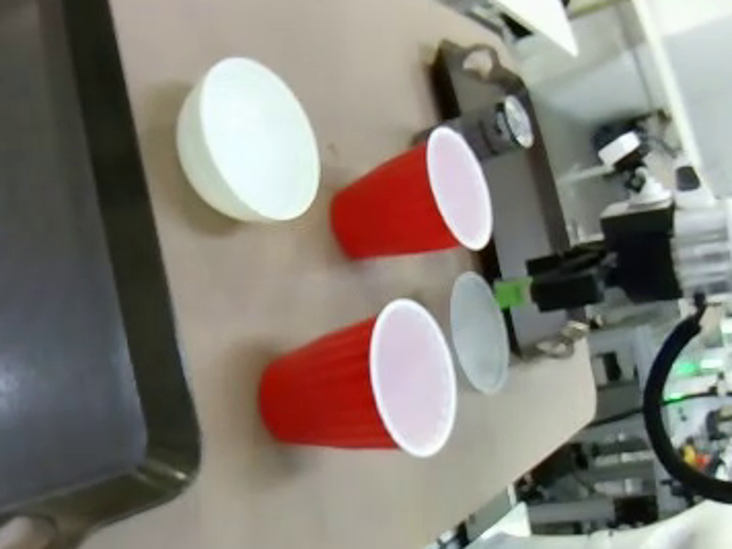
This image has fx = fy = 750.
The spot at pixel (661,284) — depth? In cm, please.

55.7 cm

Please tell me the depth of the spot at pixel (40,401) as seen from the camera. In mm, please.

363 mm

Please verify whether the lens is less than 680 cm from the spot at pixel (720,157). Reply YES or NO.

YES

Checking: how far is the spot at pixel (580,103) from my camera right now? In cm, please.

522.6 cm

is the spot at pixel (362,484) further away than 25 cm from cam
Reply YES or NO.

YES

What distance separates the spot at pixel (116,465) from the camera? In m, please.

0.395 m

